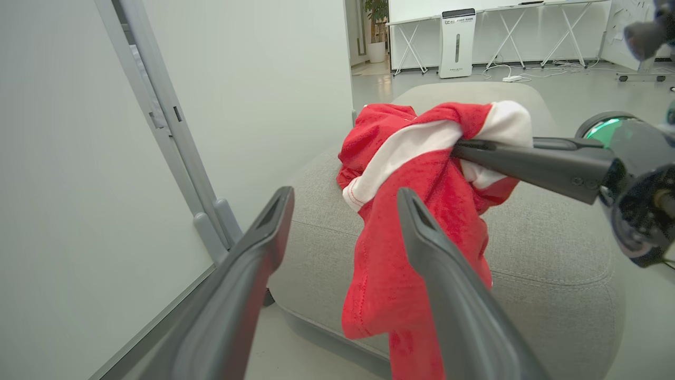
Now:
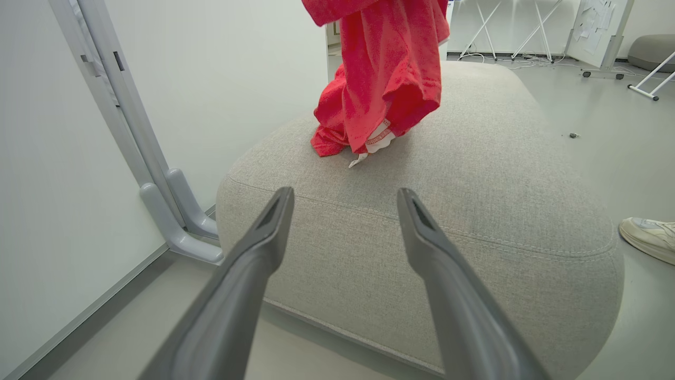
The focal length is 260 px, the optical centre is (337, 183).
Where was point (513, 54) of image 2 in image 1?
[543, 61]
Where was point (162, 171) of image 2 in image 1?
[211, 201]
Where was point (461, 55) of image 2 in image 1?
[487, 67]
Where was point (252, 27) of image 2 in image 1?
[283, 69]
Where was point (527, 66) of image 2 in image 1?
[558, 73]
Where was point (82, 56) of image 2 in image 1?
[150, 113]
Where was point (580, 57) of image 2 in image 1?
[616, 60]
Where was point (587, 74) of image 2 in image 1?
[624, 78]
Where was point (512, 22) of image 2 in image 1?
[539, 29]
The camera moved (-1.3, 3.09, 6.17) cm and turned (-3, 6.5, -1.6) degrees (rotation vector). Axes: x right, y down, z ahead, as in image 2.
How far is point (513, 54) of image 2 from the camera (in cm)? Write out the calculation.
Match in image 1: (543, 61)
Lens distortion: too large to triangulate
Depth by eye ≈ 281.0 cm
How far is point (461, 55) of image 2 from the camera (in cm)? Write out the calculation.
Match in image 1: (487, 67)
Lens distortion: small
Without the rotation = (487, 67) rotated by (3, -6.5, 1.6) degrees = (456, 61)
Disparity in y = 61 - 55 = 6 px, too small to triangulate
Depth by eye ≈ 307.5 cm
